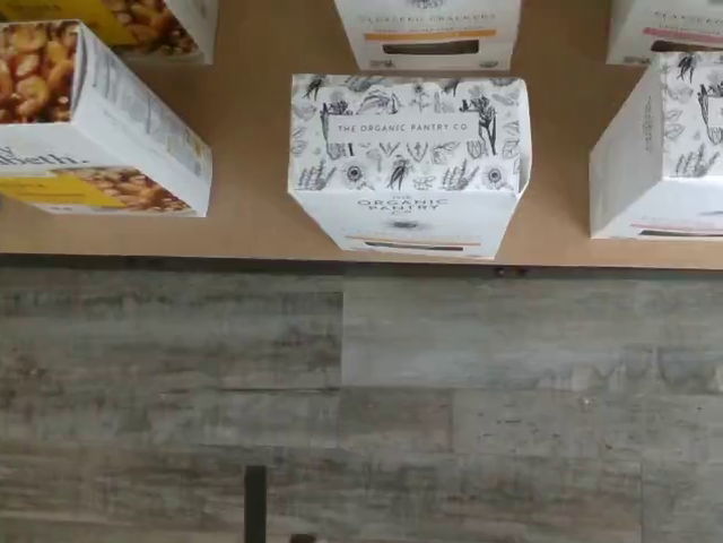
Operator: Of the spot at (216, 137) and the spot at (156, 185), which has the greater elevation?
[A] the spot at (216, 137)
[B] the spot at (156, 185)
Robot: [B]
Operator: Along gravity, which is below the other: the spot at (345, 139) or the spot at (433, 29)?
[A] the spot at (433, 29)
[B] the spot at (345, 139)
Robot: [A]
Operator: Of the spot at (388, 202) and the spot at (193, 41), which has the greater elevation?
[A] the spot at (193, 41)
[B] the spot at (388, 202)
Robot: [B]
